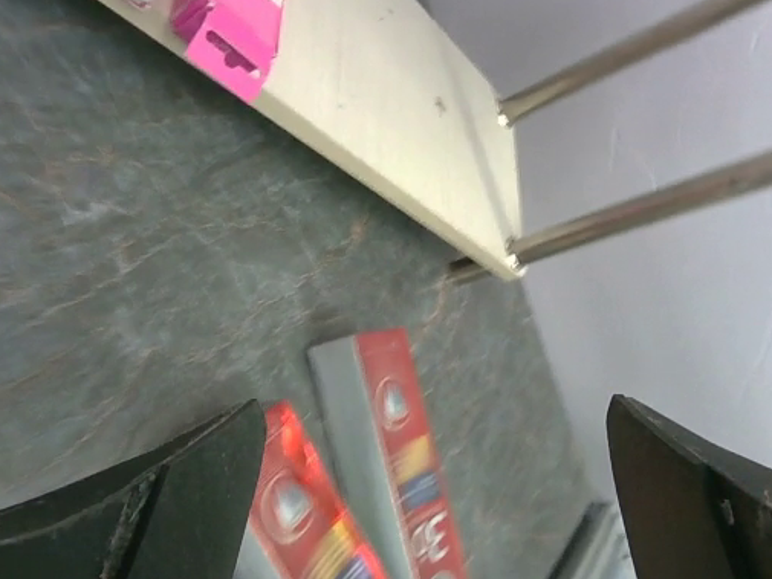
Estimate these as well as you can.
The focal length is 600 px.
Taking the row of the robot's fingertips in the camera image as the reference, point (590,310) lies above it.
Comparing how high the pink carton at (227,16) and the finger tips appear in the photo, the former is higher.
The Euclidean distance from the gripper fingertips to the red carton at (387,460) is 23.4 cm.
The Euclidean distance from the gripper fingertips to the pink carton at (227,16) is 22.4 cm.
